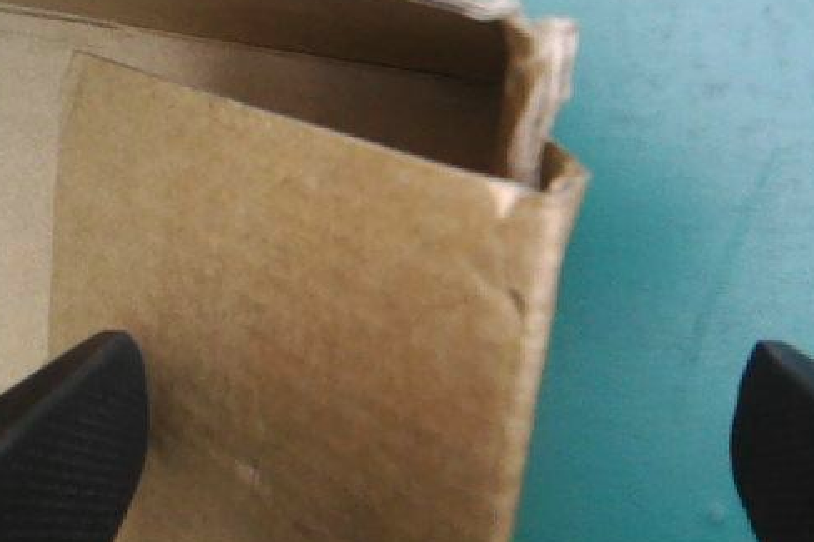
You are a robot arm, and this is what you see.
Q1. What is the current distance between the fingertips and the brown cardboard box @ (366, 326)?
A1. 0.030m.

